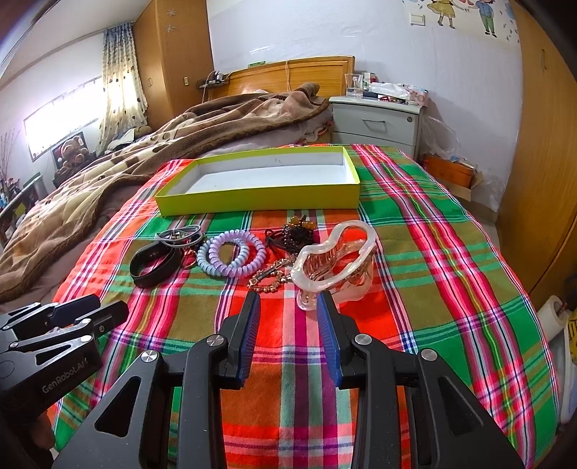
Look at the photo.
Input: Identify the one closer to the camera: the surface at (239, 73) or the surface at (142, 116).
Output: The surface at (239, 73).
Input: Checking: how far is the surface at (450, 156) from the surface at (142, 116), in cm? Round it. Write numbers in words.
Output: Two hundred eighty-six centimetres.
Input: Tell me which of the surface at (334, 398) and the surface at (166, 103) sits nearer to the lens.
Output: The surface at (334, 398).
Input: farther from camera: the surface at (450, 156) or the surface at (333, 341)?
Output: The surface at (450, 156).
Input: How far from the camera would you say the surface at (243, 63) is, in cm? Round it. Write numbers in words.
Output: One hundred forty-four centimetres.
